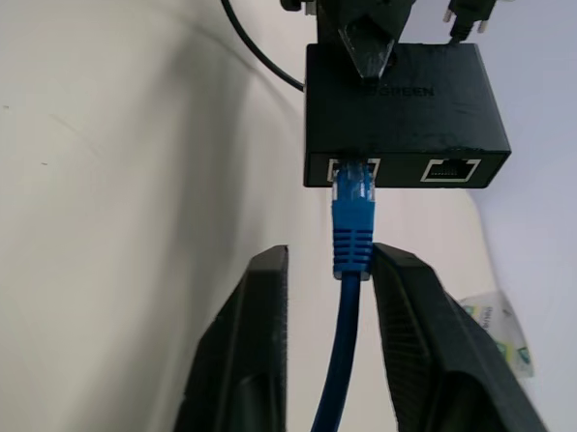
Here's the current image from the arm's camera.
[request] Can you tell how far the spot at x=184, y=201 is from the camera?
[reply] I'd estimate 17.8 centimetres.
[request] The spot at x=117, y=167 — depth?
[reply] Looks like 15.5 centimetres.
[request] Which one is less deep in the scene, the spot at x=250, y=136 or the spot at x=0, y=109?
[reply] The spot at x=0, y=109.
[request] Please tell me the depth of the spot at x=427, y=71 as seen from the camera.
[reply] Around 12.9 centimetres.
